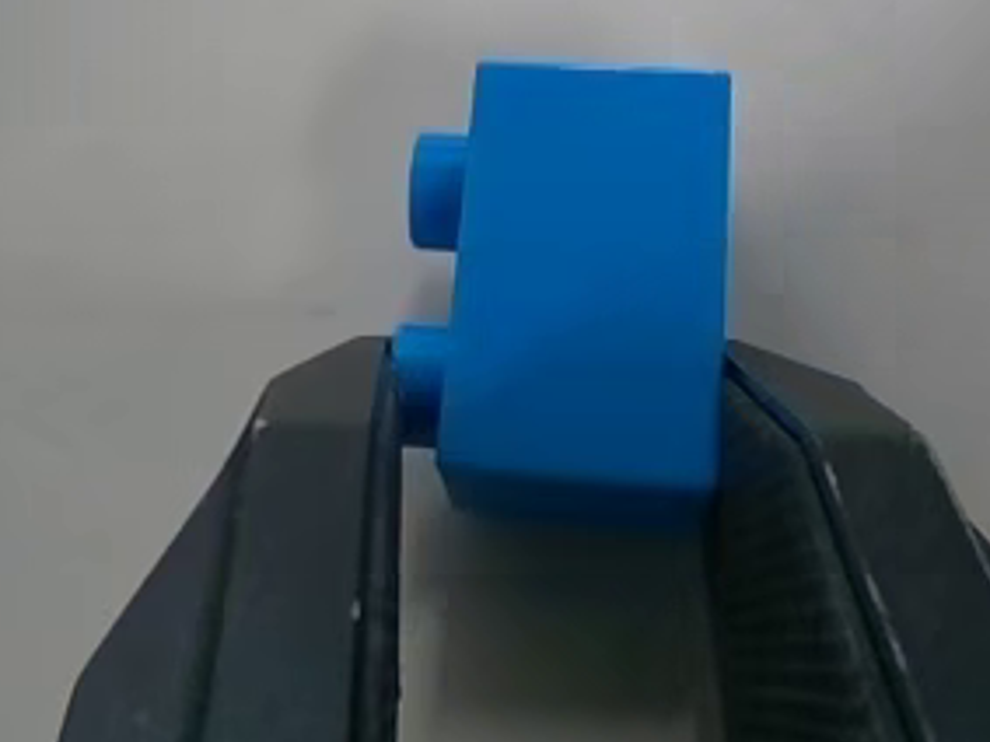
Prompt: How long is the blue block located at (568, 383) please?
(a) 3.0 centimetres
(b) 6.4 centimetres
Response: a

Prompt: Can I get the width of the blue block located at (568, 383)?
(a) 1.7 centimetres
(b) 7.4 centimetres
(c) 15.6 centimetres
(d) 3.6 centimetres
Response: a

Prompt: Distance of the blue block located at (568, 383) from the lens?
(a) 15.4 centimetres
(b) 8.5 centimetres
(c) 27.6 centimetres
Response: b

